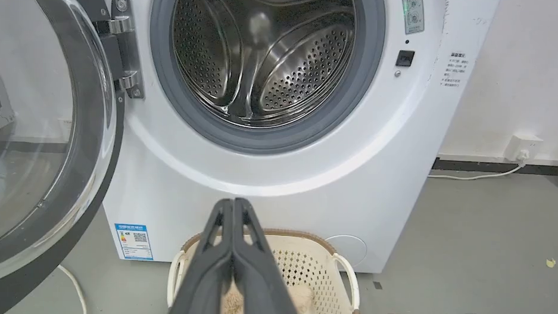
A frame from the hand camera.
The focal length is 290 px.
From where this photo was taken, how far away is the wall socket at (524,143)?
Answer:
~39.1 in
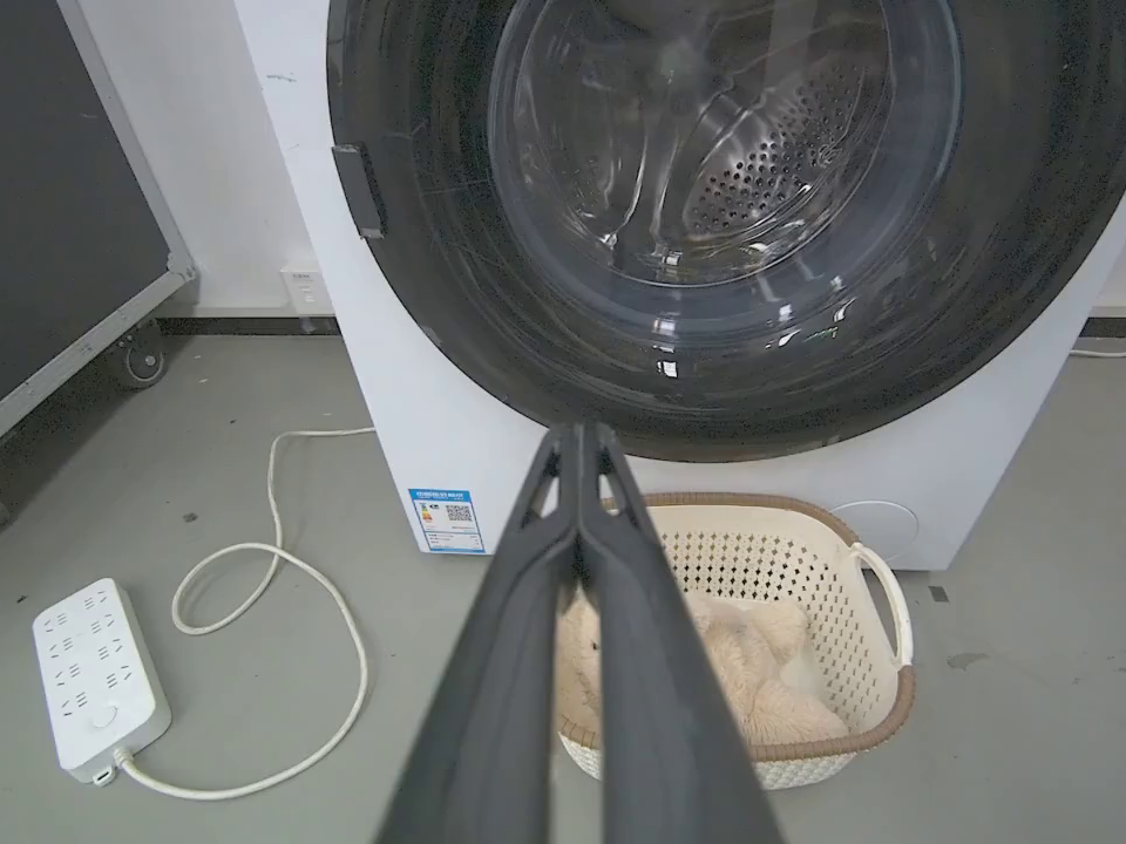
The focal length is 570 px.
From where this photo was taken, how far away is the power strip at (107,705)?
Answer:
~22.4 in
